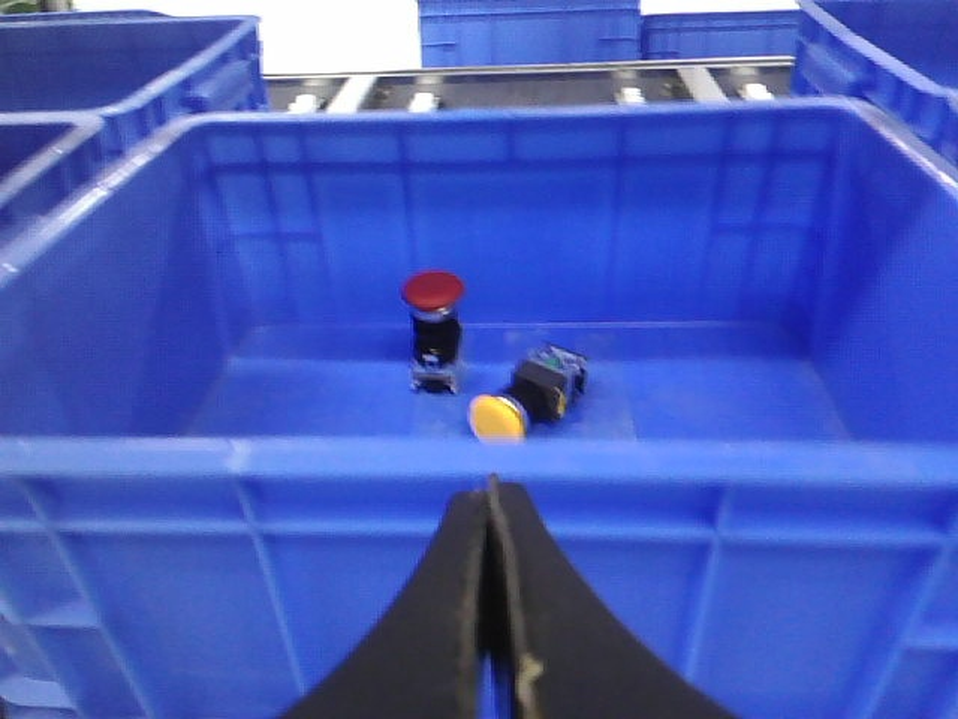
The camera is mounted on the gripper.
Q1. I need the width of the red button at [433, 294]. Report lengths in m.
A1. around 0.039 metres

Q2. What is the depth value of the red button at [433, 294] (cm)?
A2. around 45.0 centimetres

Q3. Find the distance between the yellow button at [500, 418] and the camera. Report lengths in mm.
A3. around 431 millimetres

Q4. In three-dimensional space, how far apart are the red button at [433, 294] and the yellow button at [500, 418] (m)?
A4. around 0.086 metres

